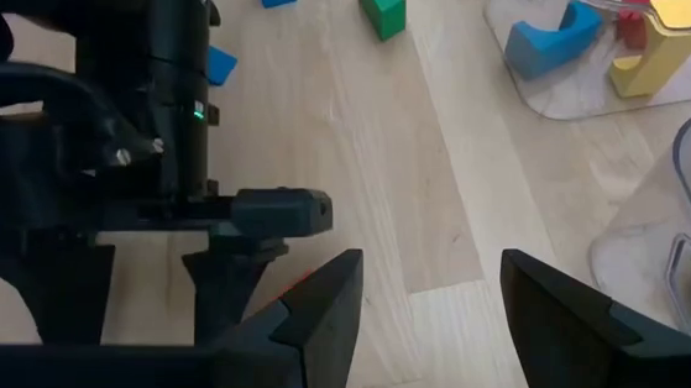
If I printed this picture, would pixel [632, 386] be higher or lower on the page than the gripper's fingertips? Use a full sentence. In the picture, pixel [632, 386] appears lower than the gripper's fingertips.
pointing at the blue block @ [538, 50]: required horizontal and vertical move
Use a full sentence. The alignment correction needed for the blue block @ [538, 50] in the end effector's frame is 9.1 cm right and 5.1 cm up.
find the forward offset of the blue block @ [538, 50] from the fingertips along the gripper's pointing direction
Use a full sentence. The fingertips would draw level with the blue block @ [538, 50] after a forward move of 20.7 cm.
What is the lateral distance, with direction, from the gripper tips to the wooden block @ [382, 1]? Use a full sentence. The left/right displacement of the wooden block @ [382, 1] relative to the tool tip is 2.1 cm left.
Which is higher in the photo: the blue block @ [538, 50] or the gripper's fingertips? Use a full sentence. In the photo, the blue block @ [538, 50] appears higher than the gripper's fingertips.
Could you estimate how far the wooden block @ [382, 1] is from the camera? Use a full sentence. In this image, the depth of the wooden block @ [382, 1] is roughly 31.1 cm.
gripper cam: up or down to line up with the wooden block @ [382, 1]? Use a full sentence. Pointing the TCP at the wooden block @ [382, 1] means moving it in the image up.
